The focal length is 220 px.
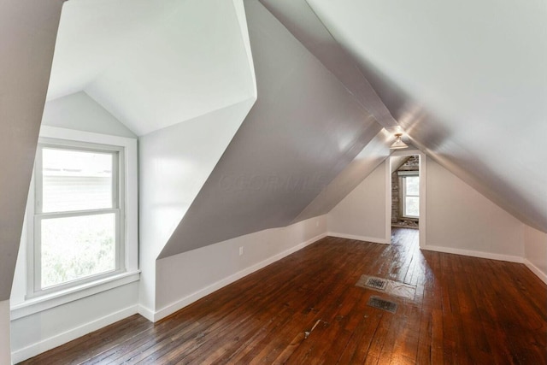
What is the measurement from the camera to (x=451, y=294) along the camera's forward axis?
9.39 ft

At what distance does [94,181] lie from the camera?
7.55ft

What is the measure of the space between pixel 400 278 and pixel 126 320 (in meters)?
3.60

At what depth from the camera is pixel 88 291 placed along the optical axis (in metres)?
2.16

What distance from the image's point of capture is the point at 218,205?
2.34 meters

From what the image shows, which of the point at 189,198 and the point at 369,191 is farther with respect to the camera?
the point at 369,191

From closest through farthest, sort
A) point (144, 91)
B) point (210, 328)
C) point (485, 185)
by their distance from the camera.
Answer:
1. point (144, 91)
2. point (210, 328)
3. point (485, 185)

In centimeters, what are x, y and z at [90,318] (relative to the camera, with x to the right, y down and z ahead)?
(-179, 132, 219)

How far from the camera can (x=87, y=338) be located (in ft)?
6.89

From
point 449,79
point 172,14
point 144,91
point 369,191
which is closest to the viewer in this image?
point 449,79

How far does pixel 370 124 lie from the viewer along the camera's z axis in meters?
2.97

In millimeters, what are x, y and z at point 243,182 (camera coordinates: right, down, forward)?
(-309, 0, 2283)

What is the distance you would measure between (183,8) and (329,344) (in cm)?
266

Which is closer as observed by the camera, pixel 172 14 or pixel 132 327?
pixel 172 14

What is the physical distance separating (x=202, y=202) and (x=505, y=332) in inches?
123

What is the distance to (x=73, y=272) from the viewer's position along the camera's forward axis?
7.06ft

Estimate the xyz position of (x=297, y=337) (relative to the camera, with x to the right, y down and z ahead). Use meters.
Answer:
(0.23, 1.44, 2.09)

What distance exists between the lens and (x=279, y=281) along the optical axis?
330cm

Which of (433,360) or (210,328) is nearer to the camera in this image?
(433,360)

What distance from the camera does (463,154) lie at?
2205 mm

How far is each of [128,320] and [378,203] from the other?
201 inches

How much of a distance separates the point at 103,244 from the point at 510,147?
3.37 metres

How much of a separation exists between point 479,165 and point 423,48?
1981 millimetres
